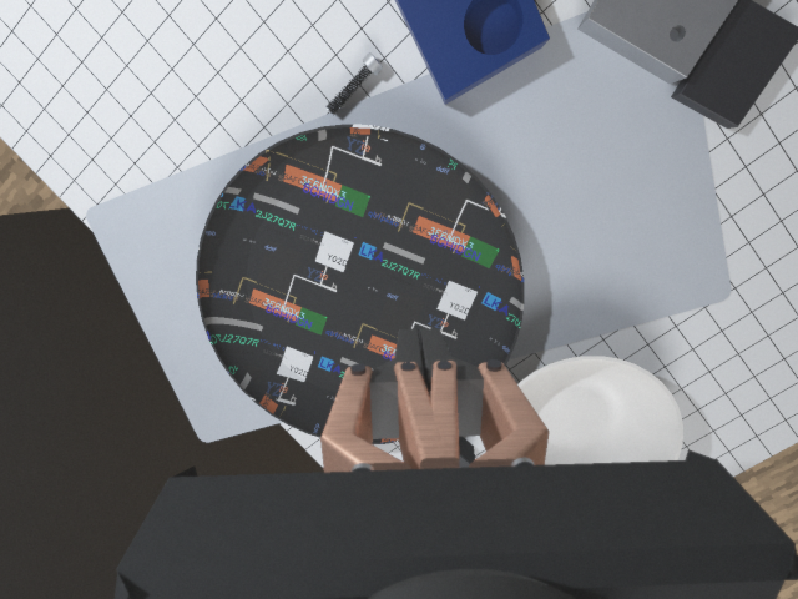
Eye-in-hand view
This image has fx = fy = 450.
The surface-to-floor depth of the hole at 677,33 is 1 centimetre.
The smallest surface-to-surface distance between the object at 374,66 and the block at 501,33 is 3 centimetres.
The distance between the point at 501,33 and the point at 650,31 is 10 centimetres.
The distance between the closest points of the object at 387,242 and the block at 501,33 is 3 centimetres.
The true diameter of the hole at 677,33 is 1 centimetre.
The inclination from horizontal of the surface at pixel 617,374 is 45°.
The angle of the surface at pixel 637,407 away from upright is 50°.
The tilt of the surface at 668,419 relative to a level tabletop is 63°.
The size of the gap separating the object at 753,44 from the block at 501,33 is 10 centimetres.
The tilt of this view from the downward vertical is 17°.
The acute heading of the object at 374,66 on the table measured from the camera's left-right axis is 43°.
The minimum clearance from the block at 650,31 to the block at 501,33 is 3 centimetres.
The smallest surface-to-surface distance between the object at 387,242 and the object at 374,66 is 2 centimetres.
